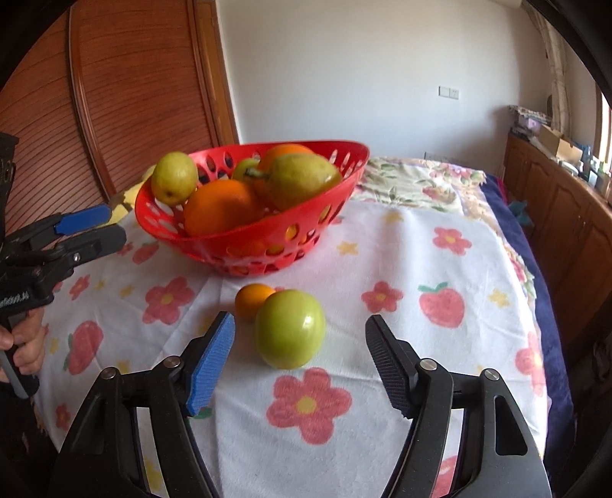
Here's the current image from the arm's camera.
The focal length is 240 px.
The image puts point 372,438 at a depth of 111 mm.
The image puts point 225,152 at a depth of 307 mm.
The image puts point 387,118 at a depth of 1604 mm.
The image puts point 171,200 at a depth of 222 mm.
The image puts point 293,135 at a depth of 2010 mm.
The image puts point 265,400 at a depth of 140 mm.
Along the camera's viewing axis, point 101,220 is 158 mm out.
